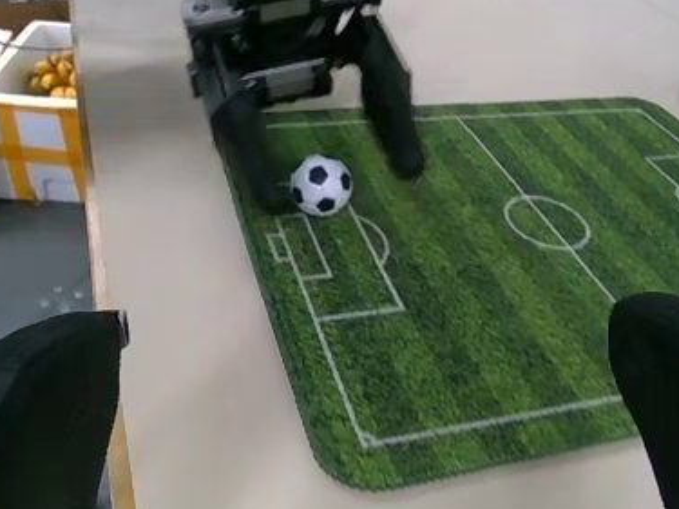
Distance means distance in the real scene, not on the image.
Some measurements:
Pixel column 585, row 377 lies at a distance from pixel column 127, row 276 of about 145 mm.
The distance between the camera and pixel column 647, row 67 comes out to 410 mm.
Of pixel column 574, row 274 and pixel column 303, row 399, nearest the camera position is pixel column 303, row 399.
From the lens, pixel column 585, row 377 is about 209 mm away.
